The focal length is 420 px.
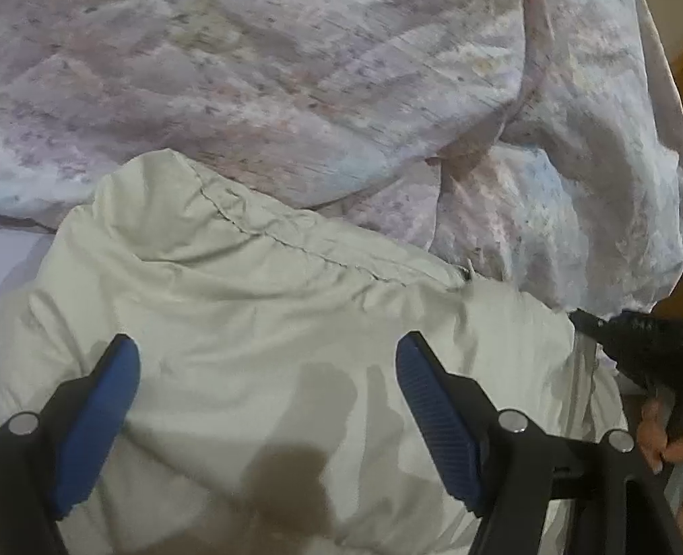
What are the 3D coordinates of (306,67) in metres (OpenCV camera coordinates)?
(-0.016, -0.109, 0.197)

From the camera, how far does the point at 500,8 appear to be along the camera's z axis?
0.219 meters

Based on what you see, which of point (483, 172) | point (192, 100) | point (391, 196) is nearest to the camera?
point (192, 100)

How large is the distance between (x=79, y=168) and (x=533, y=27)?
31.9cm

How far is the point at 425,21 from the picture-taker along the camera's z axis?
0.207 metres

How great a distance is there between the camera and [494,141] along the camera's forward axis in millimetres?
305

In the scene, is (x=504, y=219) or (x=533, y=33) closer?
(x=533, y=33)

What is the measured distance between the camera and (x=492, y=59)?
237 millimetres

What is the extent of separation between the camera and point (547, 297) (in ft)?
1.288

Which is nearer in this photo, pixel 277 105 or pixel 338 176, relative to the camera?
pixel 277 105

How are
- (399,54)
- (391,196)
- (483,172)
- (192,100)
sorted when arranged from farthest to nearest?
(483,172)
(391,196)
(399,54)
(192,100)

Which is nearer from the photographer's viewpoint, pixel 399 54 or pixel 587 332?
pixel 399 54

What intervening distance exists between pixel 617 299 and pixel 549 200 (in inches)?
7.89

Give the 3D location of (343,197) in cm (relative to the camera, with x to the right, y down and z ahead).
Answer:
(0.2, -5.1, 26.0)

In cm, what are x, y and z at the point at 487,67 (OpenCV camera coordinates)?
(10.2, -13.4, 23.9)

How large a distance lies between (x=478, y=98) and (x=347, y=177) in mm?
105

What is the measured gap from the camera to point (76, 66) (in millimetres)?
153

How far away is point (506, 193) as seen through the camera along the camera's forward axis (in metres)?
0.320

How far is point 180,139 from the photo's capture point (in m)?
0.197

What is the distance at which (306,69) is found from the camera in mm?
198

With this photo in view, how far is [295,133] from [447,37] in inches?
4.53

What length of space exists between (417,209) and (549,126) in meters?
0.136

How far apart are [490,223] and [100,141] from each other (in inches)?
11.37
